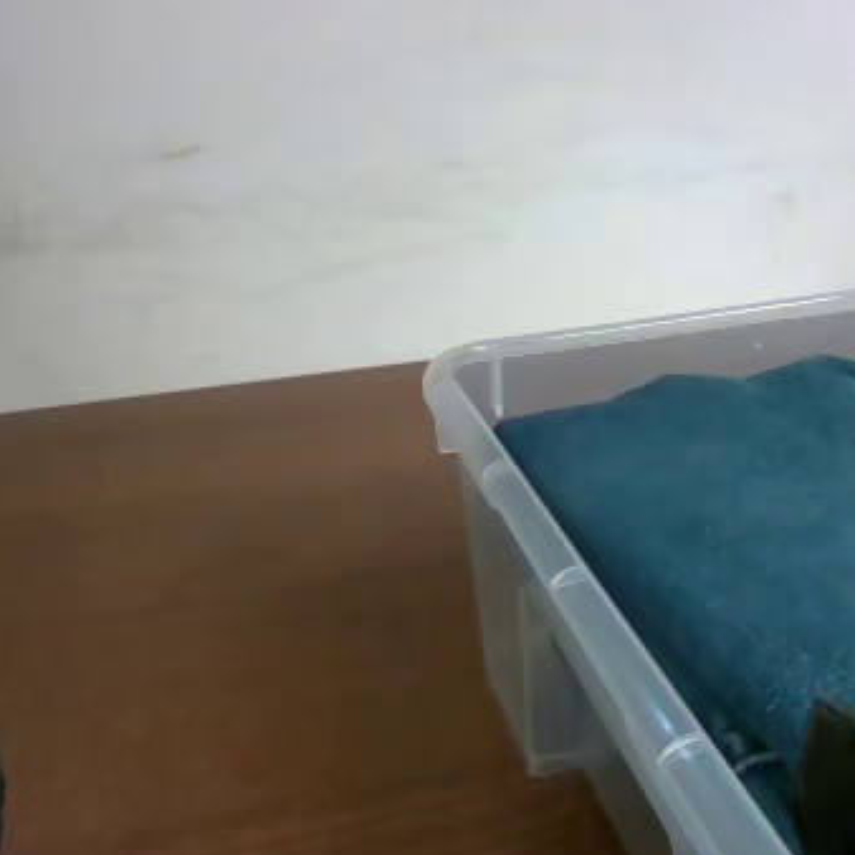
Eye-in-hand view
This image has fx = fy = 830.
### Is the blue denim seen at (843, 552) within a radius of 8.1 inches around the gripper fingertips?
yes

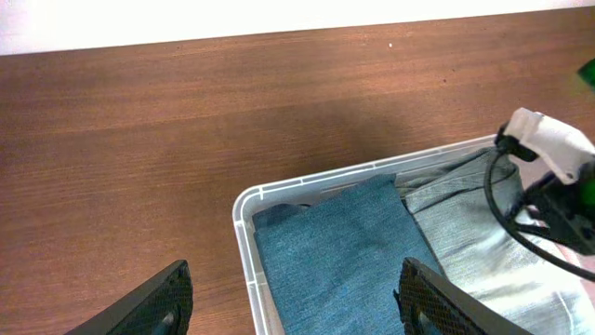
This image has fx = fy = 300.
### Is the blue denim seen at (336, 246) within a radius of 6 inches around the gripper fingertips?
no

